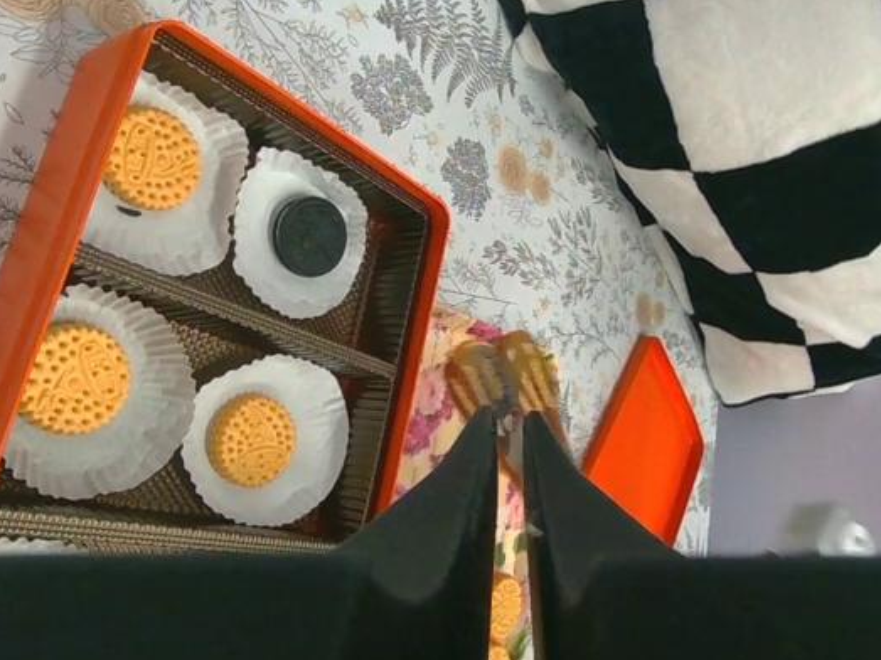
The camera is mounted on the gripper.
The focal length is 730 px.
Is a rightward move in the image the correct choice for getting from the golden cookie @ x=80, y=377 to the orange cookie @ x=253, y=426? Answer: yes
Split the photo with one vertical cut so the orange cookie @ x=253, y=426 and the golden cookie @ x=80, y=377 land in different parts: is the golden cookie @ x=80, y=377 in the left or right part? Answer: left
